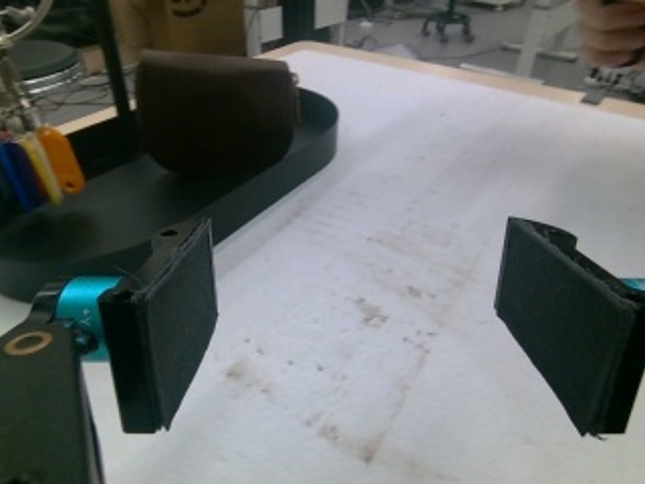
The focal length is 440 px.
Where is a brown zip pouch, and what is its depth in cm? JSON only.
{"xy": [216, 99], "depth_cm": 29.2}
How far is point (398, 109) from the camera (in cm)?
45.9
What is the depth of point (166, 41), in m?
2.370
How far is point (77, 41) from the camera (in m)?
2.347
